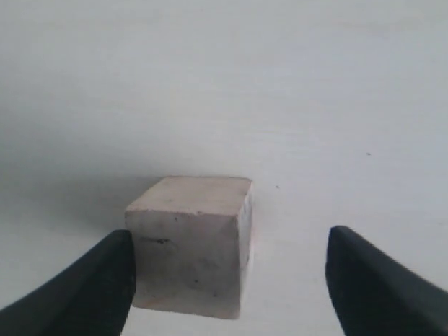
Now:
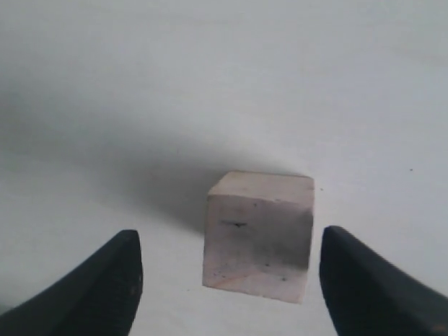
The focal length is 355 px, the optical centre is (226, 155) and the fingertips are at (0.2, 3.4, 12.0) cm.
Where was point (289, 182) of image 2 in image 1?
[223, 187]
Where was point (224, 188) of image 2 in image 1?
[147, 201]
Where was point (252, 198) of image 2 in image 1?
[171, 212]
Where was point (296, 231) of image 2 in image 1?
[221, 244]
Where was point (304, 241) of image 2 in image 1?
[231, 254]
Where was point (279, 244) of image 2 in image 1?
[205, 259]
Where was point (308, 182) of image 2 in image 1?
[243, 186]
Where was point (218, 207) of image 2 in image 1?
[138, 223]
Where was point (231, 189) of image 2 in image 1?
[155, 201]
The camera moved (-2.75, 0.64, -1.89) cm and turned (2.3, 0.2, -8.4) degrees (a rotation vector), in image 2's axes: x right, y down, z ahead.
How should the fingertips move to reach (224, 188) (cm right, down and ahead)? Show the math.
Match in image 1: (147, 201)
Lens distortion: small
Without the rotation = (147, 201) rotated by (-2.3, -0.2, 8.4) degrees = (138, 203)
Disparity in x = 138 - 224 = -86 px
Pixels from centre = 138 - 226 = -88 px
Depth = (focal length * move right - pixels from centre * move ahead) / disparity = (355 * (-2.75) - (-88) * (-1.89)) / (-86) = (-976.25 - 166.32) / (-86) = -1142.57 / (-86) = 13.3 cm
Right of the camera = (x - centre x) * depth / focal length = (224 - 226) * 13.3 / 355 = -0.1 cm
Down from the camera = (y - centre y) * depth / focal length = (188 - 155) * 13.3 / 355 = 1.2 cm
From the fingertips = (right, down, depth) - fingertips = (-0.1, 1.2, 13.3) - (0.2, 3.4, 12.0) = (-0.3, -2.2, 1.3) cm
Between the fingers? no
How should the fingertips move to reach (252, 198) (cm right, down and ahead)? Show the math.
Match in image 1: (171, 212)
Lens distortion: small
Without the rotation = (171, 212) rotated by (-2.3, -0.2, 8.4) degrees = (161, 218)
Disparity in x = 161 - 252 = -91 px
Pixels from centre = 161 - 226 = -65 px
Depth = (focal length * move right - pixels from centre * move ahead) / disparity = (355 * (-2.75) - (-65) * (-1.89)) / (-91) = (-976.25 - 122.85) / (-91) = -1099.1 / (-91) = 12.1 cm
Right of the camera = (x - centre x) * depth / focal length = (252 - 226) * 12.1 / 355 = 0.9 cm
Down from the camera = (y - centre y) * depth / focal length = (198 - 155) * 12.1 / 355 = 1.5 cm
From the fingertips = (right, down, depth) - fingertips = (0.9, 1.5, 12.1) - (0.2, 3.4, 12.0) = (0.7, -1.9, 0.1) cm
Between the fingers? maybe
